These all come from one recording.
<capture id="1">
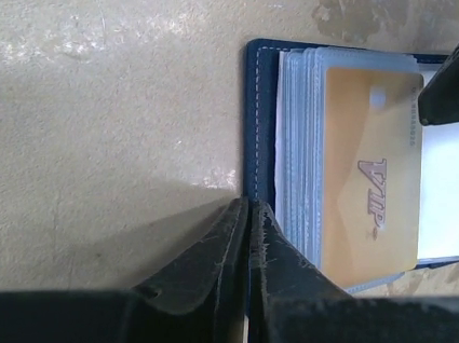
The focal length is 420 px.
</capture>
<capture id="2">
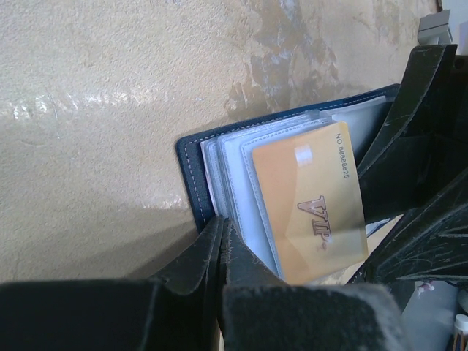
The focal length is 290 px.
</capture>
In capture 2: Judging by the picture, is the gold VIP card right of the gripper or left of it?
right
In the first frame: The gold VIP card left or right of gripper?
right
